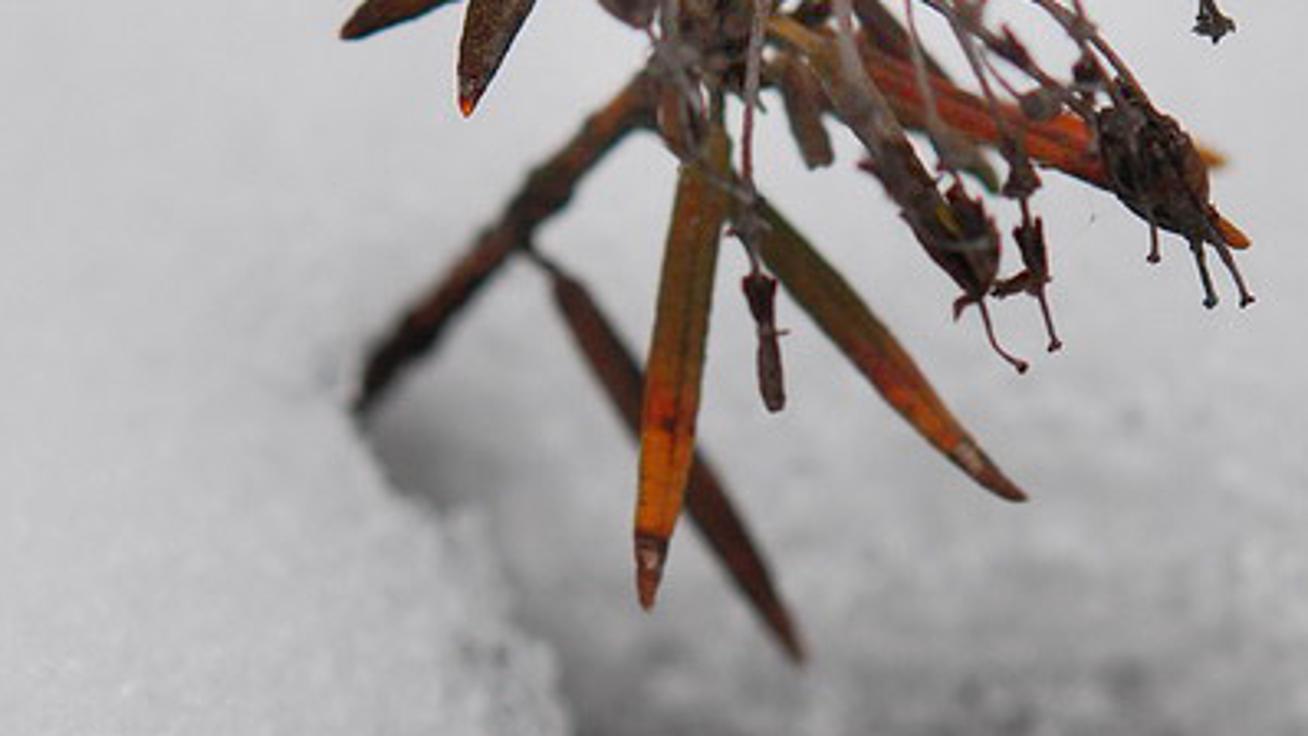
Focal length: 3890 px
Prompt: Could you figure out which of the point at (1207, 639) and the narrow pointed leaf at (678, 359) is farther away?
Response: the point at (1207, 639)

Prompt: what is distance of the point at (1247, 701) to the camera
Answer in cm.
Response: 32.3 cm

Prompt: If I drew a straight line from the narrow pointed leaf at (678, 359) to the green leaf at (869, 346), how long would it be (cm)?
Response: 1.4 cm

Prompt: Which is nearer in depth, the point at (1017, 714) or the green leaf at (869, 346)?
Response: the green leaf at (869, 346)

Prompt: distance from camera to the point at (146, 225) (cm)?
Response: 31.4 cm

